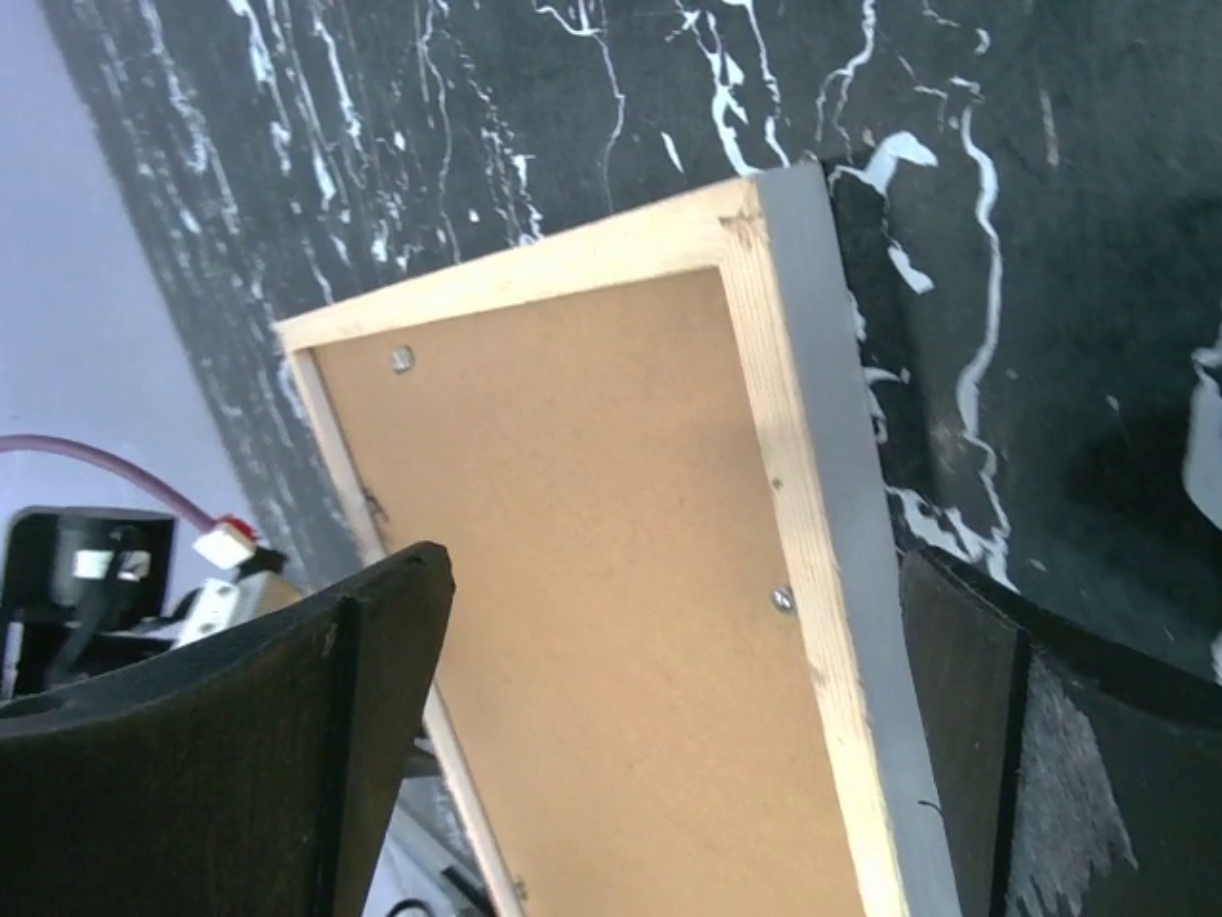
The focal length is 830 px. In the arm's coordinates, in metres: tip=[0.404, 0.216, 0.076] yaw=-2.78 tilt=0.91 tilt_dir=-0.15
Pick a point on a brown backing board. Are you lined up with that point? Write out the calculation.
Brown backing board: pixel (558, 453)
Where the gripper would land if lowered vertically: (821, 489)
Gap right in the image ~ -0.111 m
Gap up in the image ~ -0.033 m, ignoring height (the point only appears above the landing spot because of the viewpoint)
Image right, in the arm's axes = (cos(yaw), sin(yaw)) = (cos(-2.78), sin(-2.78)) = (-0.935, -0.354)
Image up, in the arm's axes = (-sin(yaw), cos(yaw)) = (0.354, -0.935)
Move = gap right * image right + gap up * image up = -0.111 * (-0.935, -0.354) + (-0.033) * (0.354, -0.935) = (0.092, 0.070) m
New position = tip + move = (0.404, 0.216) + (0.092, 0.070) = (0.496, 0.286) m
Length of the move = sqrt(0.092**2 + 0.070**2) = 0.116 m
Lined up (within 0.02 m)? 0.116 >= 0.02, so no
